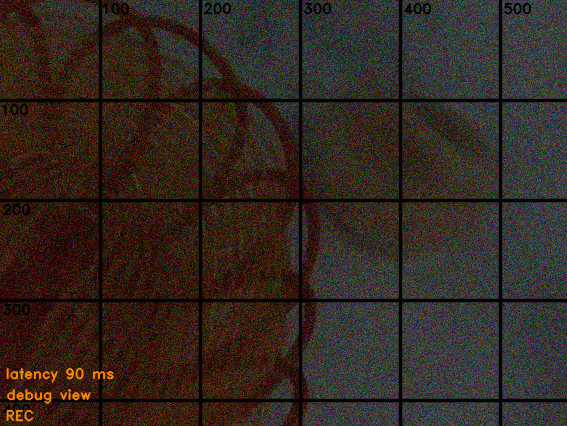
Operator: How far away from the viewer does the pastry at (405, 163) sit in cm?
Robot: 37.7 centimeters
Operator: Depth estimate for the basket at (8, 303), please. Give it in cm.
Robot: 29.6 centimeters
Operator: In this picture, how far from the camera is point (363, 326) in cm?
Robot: 38.1 centimeters
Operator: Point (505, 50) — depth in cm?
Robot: 50.9 centimeters
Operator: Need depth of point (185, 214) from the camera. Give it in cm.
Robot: 33.4 centimeters
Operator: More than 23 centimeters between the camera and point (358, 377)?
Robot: yes
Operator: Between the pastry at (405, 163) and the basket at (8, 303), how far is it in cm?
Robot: 13.9 centimeters
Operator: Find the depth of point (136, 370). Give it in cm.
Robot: 30.3 centimeters
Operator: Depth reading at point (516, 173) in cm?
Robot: 46.6 centimeters
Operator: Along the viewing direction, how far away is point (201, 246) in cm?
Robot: 32.8 centimeters
